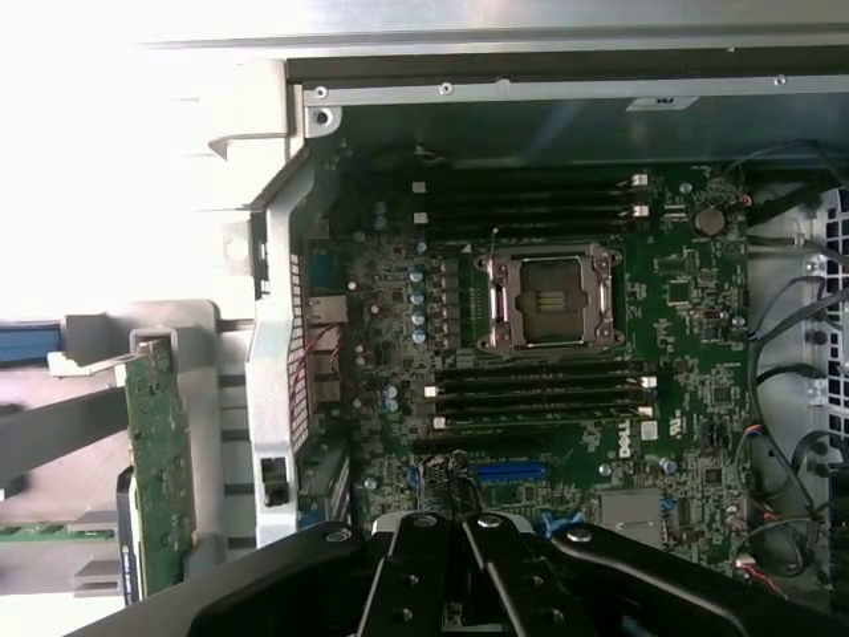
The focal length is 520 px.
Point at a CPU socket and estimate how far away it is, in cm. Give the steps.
Position in the image: (549, 291)
Opposite edges: (490, 301), (612, 299)
Span in pixels = √((612 − 490)² + (301 − 299)²) = 122 px
Physical span ≈ 8.4 cm
Depth = focal length × physical span ÷ span in pixels = 520 × 8.4 ÷ 122 = 35.8 cm
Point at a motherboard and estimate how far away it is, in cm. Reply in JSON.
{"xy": [540, 325], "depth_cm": 35.9}
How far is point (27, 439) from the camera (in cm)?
26.5
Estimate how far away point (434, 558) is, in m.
0.092
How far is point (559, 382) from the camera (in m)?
0.360
